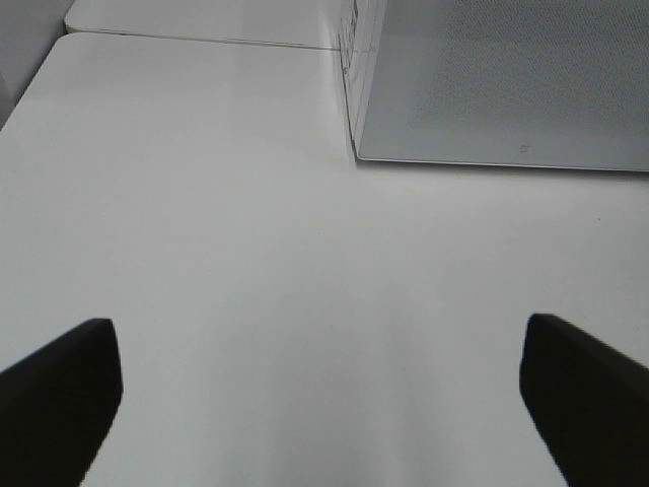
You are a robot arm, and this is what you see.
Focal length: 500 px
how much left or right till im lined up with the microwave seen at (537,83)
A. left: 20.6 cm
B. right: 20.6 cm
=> B.
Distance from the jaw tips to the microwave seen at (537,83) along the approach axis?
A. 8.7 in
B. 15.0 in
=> B.
